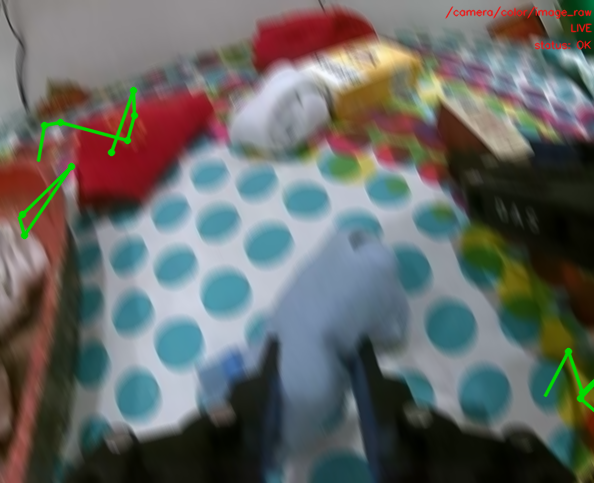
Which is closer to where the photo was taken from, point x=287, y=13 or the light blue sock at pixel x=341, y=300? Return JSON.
{"value": "light blue sock at pixel x=341, y=300"}
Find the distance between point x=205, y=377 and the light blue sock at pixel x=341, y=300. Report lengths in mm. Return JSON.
{"value_mm": 68}
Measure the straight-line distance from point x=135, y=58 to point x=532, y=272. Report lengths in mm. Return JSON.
{"value_mm": 405}
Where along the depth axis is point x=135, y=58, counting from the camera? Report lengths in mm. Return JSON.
{"value_mm": 312}
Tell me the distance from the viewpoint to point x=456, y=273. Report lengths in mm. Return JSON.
{"value_mm": 149}
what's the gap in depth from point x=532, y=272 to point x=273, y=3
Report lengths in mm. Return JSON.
{"value_mm": 147}
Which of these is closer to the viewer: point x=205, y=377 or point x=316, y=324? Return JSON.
{"value": "point x=316, y=324"}
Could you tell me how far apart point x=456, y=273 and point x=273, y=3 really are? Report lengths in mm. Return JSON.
{"value_mm": 310}
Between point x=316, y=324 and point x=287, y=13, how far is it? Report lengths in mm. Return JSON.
{"value_mm": 328}
